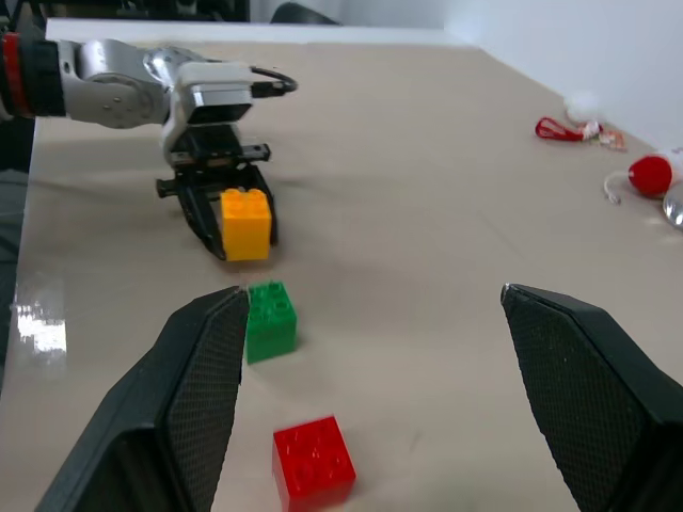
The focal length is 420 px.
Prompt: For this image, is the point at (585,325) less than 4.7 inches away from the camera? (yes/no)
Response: yes

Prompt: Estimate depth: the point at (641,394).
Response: It's 2.3 inches away.

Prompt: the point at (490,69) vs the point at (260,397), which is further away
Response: It would be the point at (490,69).

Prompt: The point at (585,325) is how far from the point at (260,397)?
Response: roughly 7.8 inches

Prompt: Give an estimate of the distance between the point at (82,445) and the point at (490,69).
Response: Looks like 34.0 inches.

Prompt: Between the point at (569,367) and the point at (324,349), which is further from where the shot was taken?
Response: I think the point at (324,349).

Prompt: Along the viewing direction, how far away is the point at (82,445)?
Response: Maybe 2.2 inches.

